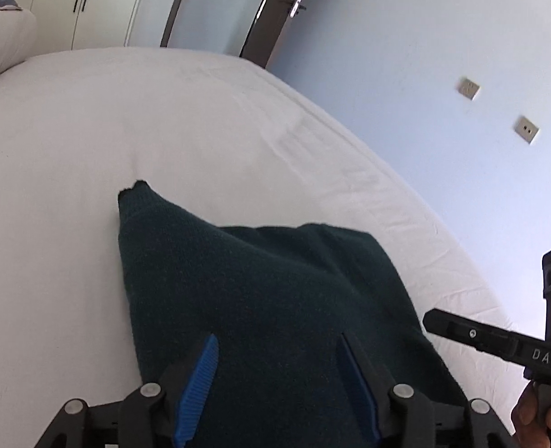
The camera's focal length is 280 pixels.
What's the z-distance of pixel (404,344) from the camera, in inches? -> Close to 7.0 inches.
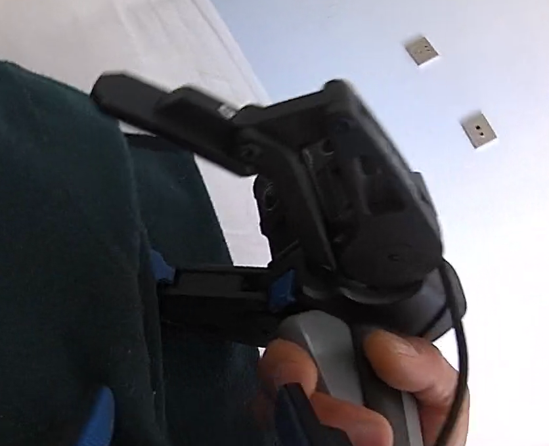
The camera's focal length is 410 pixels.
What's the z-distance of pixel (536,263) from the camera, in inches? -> Close to 36.9 inches.
